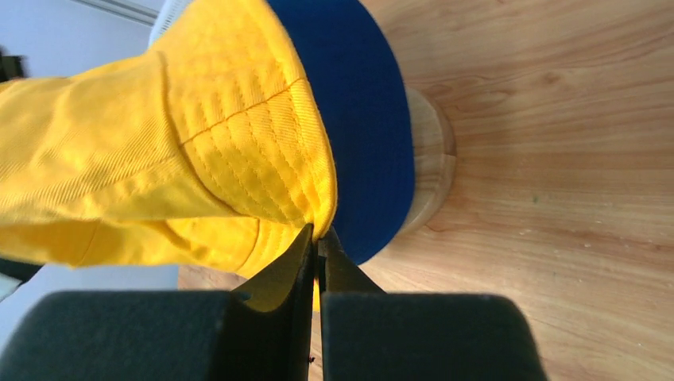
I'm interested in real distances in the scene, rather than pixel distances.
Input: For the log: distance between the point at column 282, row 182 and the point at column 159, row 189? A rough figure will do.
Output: They're about 48 millimetres apart.
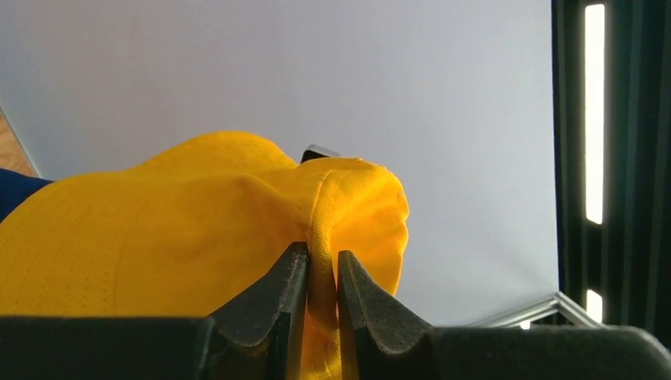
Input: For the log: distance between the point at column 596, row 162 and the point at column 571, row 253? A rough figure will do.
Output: They're about 689 millimetres apart.
